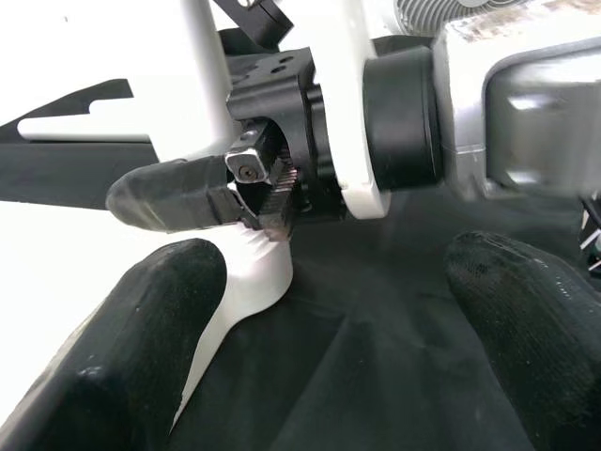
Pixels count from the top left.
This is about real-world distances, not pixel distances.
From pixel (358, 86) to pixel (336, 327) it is 12.7cm.
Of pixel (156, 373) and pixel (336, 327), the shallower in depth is pixel (156, 373).
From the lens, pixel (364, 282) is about 21.6cm away.
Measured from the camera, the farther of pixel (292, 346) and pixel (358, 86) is pixel (292, 346).
